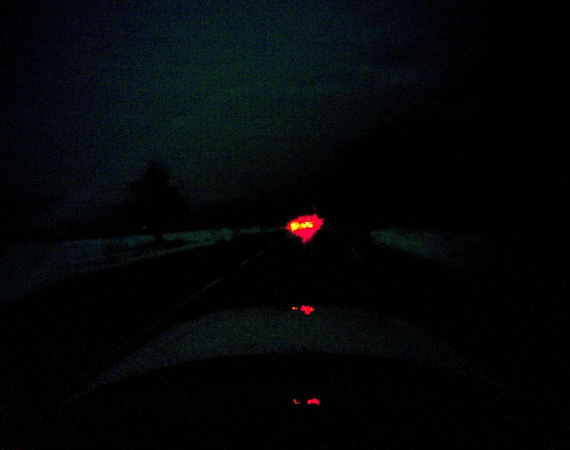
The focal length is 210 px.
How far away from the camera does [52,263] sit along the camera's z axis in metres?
8.85

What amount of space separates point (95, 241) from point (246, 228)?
2661cm

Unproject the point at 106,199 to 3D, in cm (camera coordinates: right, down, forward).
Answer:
(-675, -88, 790)

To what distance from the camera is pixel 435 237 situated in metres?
14.1

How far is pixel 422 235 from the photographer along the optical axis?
16.3 metres

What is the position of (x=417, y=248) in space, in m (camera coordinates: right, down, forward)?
(7.51, 1.44, 12.49)

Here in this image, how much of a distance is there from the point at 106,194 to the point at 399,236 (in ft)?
63.0

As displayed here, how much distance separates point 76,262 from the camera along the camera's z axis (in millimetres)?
9095

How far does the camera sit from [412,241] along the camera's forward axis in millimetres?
14068

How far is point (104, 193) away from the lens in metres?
7.80

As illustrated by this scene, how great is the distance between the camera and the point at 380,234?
78.7 feet

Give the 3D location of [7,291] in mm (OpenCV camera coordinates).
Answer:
(-5899, 1397, 4476)

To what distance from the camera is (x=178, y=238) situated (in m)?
20.5

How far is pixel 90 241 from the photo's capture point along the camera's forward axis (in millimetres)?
7625
